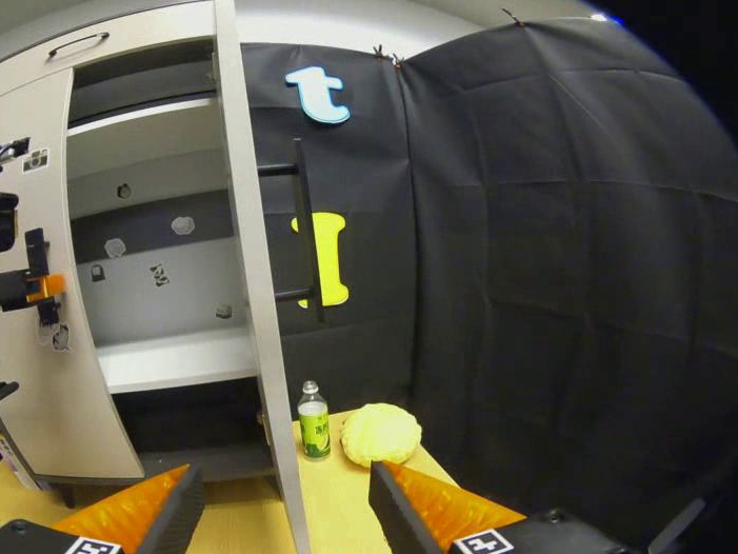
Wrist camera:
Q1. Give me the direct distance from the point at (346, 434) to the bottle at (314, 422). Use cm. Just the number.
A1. 8.3

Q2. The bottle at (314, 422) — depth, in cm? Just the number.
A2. 58.7

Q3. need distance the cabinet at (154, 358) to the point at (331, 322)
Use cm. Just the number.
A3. 41.7

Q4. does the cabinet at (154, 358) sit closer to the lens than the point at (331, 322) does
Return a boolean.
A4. True

